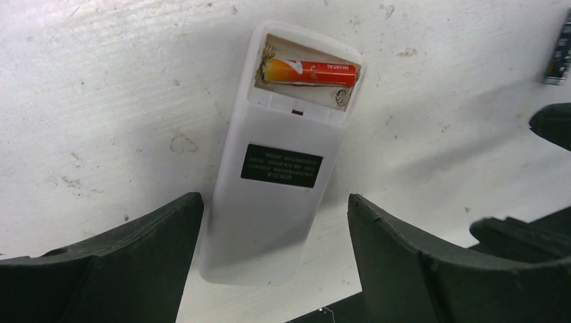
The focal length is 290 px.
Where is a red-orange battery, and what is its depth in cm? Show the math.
Pixel: (282, 72)
Edge pixels: (260, 69), (358, 77)
Apparent span = sqrt((358 - 260)^2 + (77 - 69)^2) = 98 px
Physical span ≈ 4.4 cm
Distance = focal length * physical span / apparent span = 290 * 4.4 / 98 = 13.0 cm
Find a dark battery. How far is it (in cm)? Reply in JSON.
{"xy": [553, 70], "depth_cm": 17.2}
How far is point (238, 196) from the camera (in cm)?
13.9
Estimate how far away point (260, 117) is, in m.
0.128
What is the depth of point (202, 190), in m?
0.151
